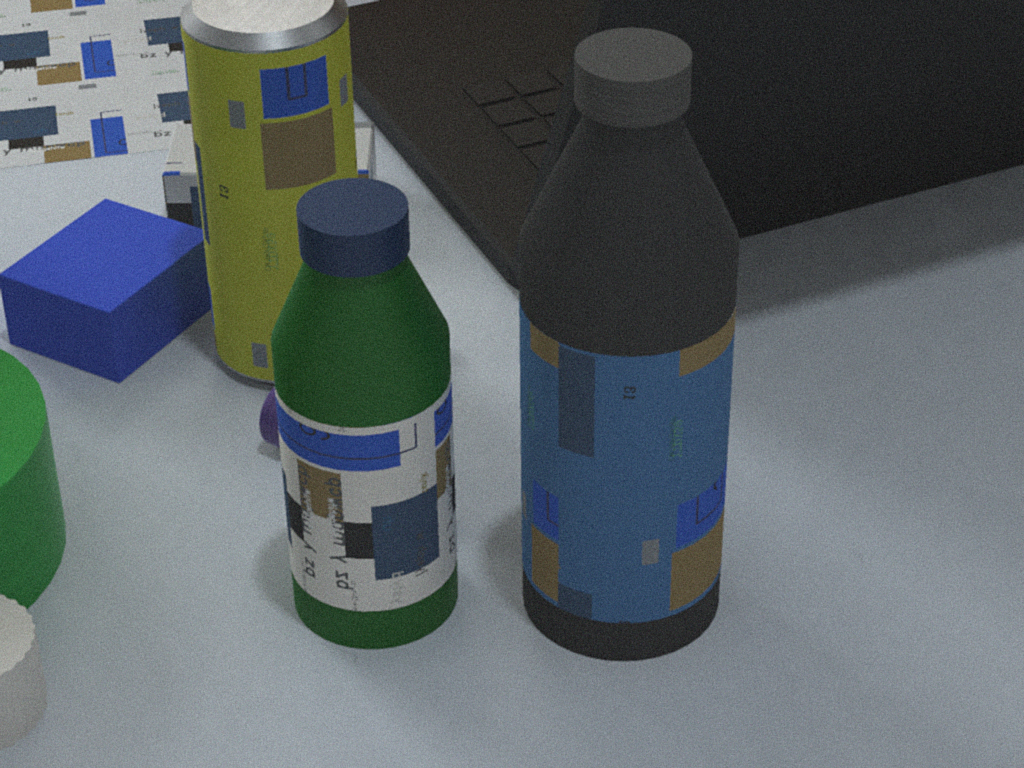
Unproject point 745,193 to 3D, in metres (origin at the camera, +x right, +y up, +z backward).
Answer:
(0.085, 0.069, -0.806)

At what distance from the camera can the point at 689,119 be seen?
74.6 centimetres

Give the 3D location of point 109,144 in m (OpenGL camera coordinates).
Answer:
(-0.163, 0.097, -0.897)

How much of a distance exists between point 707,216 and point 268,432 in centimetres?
20.1

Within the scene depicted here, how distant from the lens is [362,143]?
0.845m

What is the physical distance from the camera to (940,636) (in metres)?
0.653

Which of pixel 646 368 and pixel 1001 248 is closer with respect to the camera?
pixel 646 368

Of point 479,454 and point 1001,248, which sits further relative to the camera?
point 1001,248

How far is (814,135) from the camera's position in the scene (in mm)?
790

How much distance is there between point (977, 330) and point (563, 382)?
0.792 ft

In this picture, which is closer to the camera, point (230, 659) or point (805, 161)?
point (230, 659)

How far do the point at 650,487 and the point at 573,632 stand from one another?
6.0cm

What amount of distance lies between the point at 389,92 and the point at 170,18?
0.139 m

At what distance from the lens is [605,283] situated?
572 millimetres

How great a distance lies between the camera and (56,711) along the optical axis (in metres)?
0.631

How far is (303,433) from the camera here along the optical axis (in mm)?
611

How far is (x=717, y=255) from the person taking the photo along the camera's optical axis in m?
0.580
